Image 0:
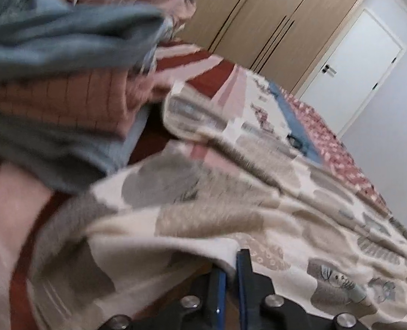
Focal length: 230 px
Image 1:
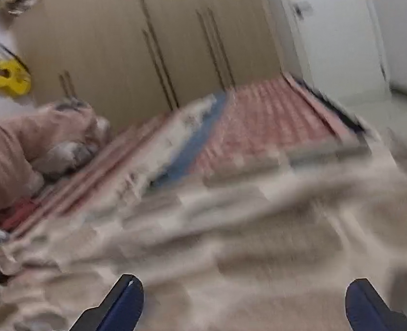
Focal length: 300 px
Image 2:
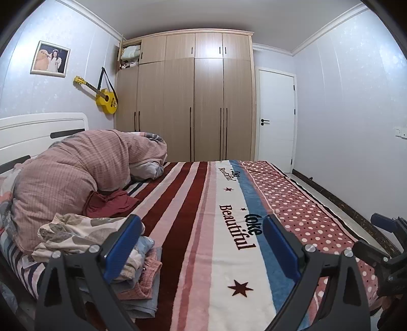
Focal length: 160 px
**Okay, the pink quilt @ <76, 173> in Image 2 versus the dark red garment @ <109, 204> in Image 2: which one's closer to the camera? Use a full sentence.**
When the pink quilt @ <76, 173> in Image 2 and the dark red garment @ <109, 204> in Image 2 are compared by distance to the camera, the closer is the pink quilt.

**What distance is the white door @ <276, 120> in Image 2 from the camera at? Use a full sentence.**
The depth of the white door @ <276, 120> in Image 2 is 2583 mm.

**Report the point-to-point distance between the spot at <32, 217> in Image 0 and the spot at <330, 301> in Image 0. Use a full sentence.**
The spot at <330, 301> in Image 0 lies at a distance from the spot at <32, 217> in Image 0 of about 245 mm.

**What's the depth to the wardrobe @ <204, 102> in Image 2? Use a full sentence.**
The wardrobe @ <204, 102> in Image 2 has a depth from the camera of 2026 mm.

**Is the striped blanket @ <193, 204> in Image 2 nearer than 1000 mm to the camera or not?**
Yes.

